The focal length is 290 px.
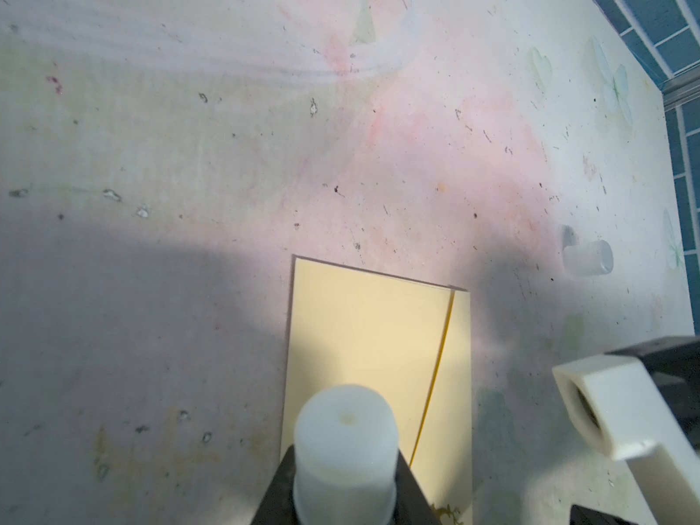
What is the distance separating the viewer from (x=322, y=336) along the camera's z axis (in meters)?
0.123

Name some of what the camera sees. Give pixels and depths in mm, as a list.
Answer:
- small translucent cap (588, 258): 238 mm

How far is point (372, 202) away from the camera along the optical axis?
15.1 centimetres

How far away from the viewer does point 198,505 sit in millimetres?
89

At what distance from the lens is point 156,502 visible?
8.4cm

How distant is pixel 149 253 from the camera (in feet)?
0.315

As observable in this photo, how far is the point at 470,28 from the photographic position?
0.228 metres

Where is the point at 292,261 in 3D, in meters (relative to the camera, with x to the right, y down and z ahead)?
(-0.024, 0.001, 0.122)

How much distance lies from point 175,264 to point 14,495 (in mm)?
69

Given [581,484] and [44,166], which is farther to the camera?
[581,484]

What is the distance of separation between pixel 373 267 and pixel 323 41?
4.18 inches

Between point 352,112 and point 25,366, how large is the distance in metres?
0.154

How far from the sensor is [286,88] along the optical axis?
0.447ft

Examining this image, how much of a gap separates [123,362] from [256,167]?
8.0 centimetres

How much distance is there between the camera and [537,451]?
0.628 ft

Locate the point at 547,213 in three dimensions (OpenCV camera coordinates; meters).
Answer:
(0.161, -0.036, 0.249)

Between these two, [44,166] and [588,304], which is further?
[588,304]

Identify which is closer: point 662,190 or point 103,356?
point 103,356
